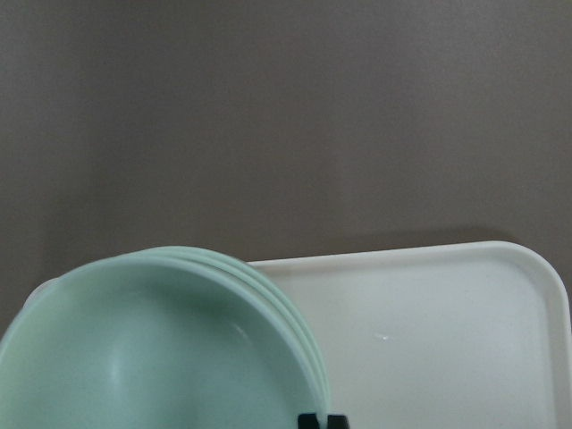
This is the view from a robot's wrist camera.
1. Where along the depth axis is the spot at 394,68, counting from the camera? Round it.
That's 9 inches.
2. closer to camera: the spot at 72,120 or the spot at 58,401?
That's the spot at 58,401.
3. the spot at 421,304 further from lens than the spot at 19,40
no
4. Find the distance between the spot at 58,401 and the spot at 559,374. Round it.
About 10 inches apart.
5. Quick one: depth of the spot at 399,350? Round it.
Close to 9 inches.
6. how far away is the spot at 559,374 from the camera in this shot
Round it.
Looks like 8 inches.
7. Any idea how far the spot at 394,68 is from the spot at 72,120? Round it.
~8 inches
8. Straight-line distance, the spot at 421,304 to the spot at 19,40? Round it.
I get 12 inches.
